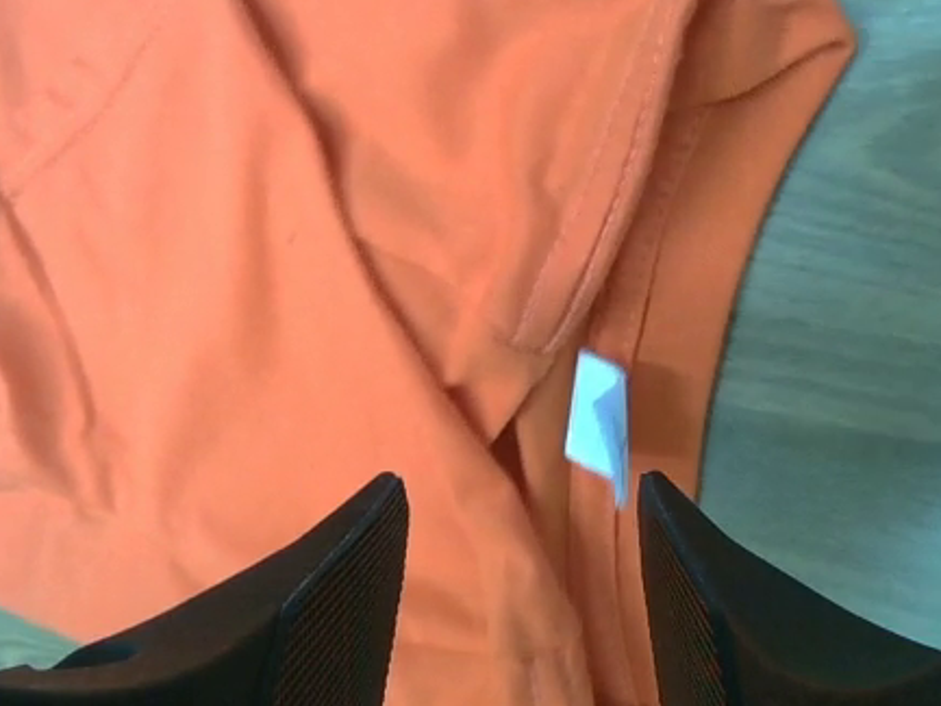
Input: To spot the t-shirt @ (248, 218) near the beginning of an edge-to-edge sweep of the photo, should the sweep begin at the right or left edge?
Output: Left
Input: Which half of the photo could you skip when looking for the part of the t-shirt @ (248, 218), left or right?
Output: Right
